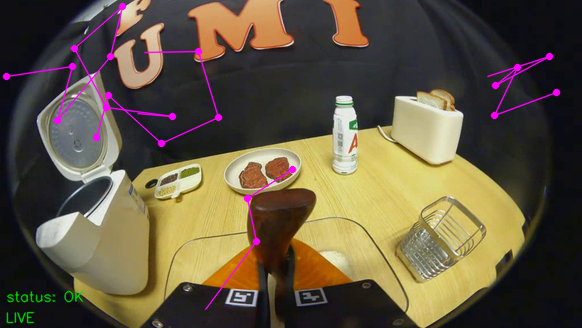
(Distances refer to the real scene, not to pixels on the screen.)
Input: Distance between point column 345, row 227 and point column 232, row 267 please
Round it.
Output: 25 cm
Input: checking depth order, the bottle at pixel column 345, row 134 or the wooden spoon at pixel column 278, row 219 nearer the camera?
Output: the wooden spoon
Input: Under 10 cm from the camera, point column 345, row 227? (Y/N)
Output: N
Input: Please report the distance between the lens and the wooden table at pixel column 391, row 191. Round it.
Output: 35 cm
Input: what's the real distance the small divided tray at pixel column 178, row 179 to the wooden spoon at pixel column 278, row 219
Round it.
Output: 54 cm
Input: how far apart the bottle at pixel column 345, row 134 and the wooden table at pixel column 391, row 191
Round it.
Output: 18 cm
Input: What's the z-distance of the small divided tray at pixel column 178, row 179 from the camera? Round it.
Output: 49 cm
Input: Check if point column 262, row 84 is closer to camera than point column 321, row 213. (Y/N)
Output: N
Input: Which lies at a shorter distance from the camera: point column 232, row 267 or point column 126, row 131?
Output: point column 232, row 267
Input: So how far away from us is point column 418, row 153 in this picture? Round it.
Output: 42 cm
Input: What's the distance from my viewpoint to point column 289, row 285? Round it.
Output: 8 cm
